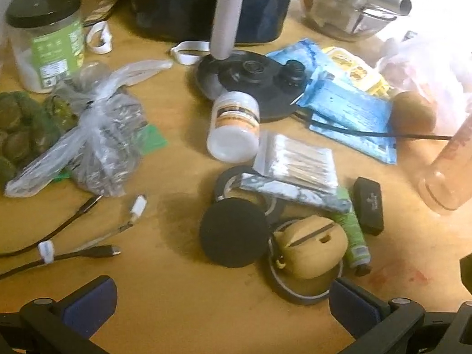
If this photo were flipped upside down, would the green tube near column 358, row 253 appear below the white jar near column 233, row 141?
no
Scanning this image left to right, as in English, would you reach the green tube near column 358, row 253 before or after the centre?
after
Is the small black box near column 366, row 192 more or less of a hazard to an arm working on the right side of the view than to one on the left?
more
From the camera's viewpoint, would 'go right of the white jar near column 233, row 141' be a good hint for finding the green tube near column 358, row 253?
yes
